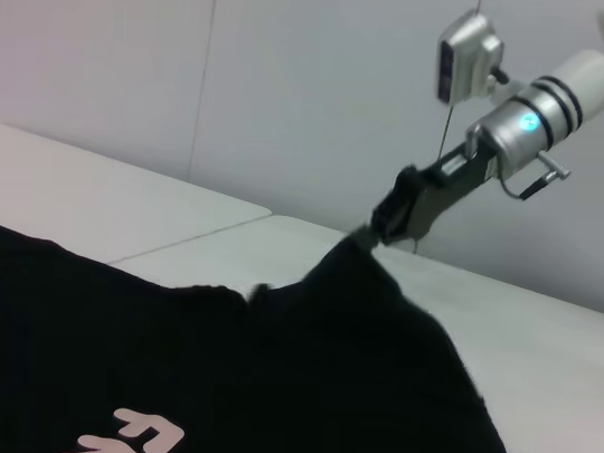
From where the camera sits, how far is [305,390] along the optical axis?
18.02 inches

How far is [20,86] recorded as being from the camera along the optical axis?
106.2 cm

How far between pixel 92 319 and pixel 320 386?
0.18 metres

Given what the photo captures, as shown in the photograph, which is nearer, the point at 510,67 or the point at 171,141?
the point at 510,67

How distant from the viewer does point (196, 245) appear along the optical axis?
28.89 inches

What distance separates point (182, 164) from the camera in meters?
0.99

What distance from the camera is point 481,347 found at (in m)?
0.61

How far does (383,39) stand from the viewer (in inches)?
33.14

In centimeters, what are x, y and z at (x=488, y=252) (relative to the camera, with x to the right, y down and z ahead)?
(22.9, 3.2, 83.6)

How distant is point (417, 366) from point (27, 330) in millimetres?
278

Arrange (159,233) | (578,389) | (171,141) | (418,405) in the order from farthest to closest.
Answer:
1. (171,141)
2. (159,233)
3. (578,389)
4. (418,405)

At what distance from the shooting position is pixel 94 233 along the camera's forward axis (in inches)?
27.58

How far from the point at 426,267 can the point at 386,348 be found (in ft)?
0.98

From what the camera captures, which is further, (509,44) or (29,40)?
(29,40)

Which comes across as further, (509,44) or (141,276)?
(509,44)

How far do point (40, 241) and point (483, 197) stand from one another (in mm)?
503

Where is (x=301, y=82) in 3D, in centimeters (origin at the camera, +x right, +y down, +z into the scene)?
(-0.1, -19.0, 89.5)

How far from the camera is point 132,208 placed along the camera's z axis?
80.8 centimetres

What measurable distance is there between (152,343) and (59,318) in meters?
0.07

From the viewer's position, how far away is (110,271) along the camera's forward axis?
1.943 ft

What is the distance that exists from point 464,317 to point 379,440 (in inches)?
11.34

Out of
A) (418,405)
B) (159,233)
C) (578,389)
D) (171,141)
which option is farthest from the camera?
(171,141)

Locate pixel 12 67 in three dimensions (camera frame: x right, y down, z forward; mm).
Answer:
(-441, -243, 1059)
